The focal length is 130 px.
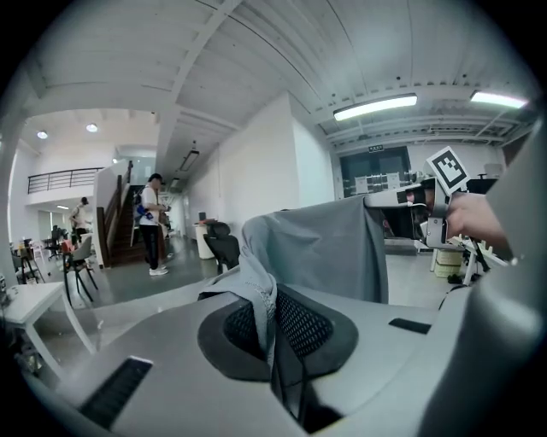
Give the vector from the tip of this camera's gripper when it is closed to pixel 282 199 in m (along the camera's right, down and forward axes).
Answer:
(0.123, -0.317, 1.551)

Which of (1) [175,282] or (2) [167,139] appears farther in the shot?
(2) [167,139]

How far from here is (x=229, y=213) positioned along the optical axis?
101.80 inches

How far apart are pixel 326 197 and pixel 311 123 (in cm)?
135.8

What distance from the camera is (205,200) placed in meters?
3.403

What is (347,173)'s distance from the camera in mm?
3302

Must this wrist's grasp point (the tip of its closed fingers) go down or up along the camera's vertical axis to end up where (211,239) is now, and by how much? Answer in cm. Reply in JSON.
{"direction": "down", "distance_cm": 17.4}

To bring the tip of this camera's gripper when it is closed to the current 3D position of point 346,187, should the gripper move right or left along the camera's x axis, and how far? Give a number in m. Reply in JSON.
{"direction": "right", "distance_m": 2.127}

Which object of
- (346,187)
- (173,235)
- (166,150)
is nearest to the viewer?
(166,150)

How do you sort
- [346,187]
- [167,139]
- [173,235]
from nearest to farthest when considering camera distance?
[167,139] → [346,187] → [173,235]

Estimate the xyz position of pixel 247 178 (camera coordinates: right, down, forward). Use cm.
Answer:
(-42.1, -69.0, 210.6)

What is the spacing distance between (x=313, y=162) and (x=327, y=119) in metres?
0.916

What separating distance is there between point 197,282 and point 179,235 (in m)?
4.743

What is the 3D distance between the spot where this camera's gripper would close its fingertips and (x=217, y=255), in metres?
1.639

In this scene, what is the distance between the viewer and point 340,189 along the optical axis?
3.321 m

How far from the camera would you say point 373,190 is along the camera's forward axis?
289.9 centimetres

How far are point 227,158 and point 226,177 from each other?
0.405 meters

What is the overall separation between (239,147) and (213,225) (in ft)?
5.508

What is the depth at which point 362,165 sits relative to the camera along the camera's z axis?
2996 mm

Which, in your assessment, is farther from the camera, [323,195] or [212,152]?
[212,152]

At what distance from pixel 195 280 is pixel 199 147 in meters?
2.989

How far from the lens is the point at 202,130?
2.099 meters

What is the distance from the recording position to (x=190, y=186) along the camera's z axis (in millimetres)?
4447

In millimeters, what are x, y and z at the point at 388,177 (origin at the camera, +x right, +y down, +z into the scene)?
(3020, -1085, 2605)

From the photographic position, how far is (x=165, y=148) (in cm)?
205.1

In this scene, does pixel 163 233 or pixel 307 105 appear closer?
pixel 307 105

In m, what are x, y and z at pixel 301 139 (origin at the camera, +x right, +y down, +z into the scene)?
(0.396, -1.098, 1.581)
